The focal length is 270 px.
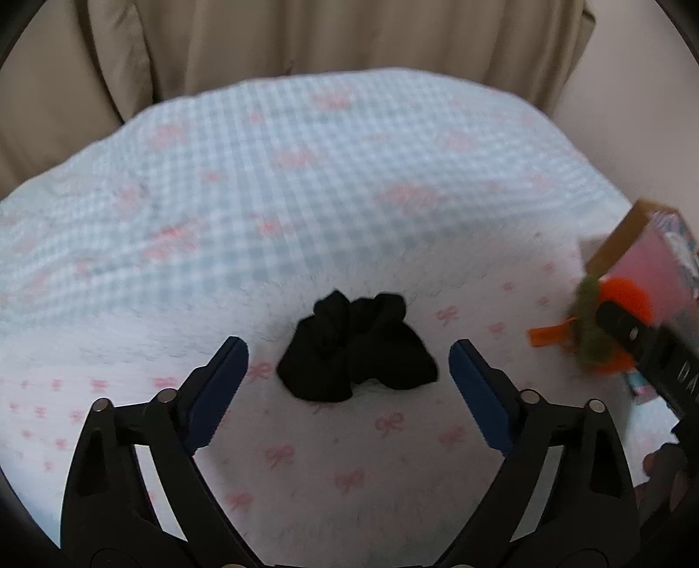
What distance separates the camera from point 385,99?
313mm

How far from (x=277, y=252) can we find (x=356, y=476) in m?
0.149

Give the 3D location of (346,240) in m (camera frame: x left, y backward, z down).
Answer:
(0.001, -0.195, -0.022)

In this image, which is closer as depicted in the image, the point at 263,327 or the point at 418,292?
the point at 263,327

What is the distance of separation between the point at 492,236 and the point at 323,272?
15.3cm

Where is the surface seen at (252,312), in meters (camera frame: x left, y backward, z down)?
(0.058, -0.155, 0.025)

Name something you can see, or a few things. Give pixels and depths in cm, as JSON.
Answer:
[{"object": "black fabric scrunchie", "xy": [356, 347], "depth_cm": 12.9}, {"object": "blue checked blanket", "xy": [284, 174], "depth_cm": 23.8}]

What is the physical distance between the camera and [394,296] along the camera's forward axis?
0.494 feet

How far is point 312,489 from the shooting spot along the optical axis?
0.101m

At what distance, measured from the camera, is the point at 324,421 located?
124 mm

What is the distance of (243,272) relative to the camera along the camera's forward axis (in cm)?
17.1

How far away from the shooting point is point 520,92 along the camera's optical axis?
1.840 feet

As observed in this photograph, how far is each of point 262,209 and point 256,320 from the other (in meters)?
0.097

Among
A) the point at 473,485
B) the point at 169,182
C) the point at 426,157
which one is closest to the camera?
the point at 473,485

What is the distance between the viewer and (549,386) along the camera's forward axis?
5.39 inches

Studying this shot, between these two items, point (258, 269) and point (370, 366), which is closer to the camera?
point (370, 366)

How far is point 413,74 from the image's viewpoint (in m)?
0.340

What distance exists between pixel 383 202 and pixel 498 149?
233mm
